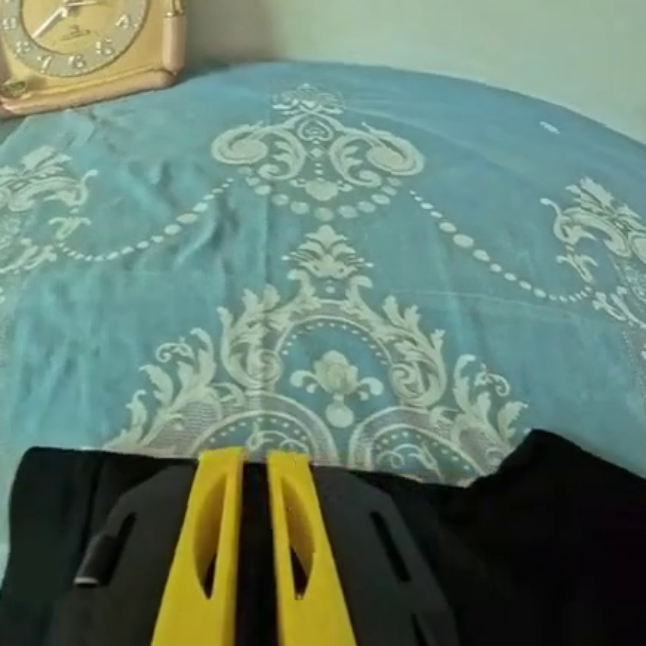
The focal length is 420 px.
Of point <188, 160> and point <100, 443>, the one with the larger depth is point <188, 160>.
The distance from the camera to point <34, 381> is 367 millimetres.
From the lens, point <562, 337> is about 459 millimetres away.
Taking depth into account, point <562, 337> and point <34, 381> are 582 millimetres apart.
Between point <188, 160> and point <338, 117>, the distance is 274 millimetres.
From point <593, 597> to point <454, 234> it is 435 millimetres.
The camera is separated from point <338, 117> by 730 millimetres.
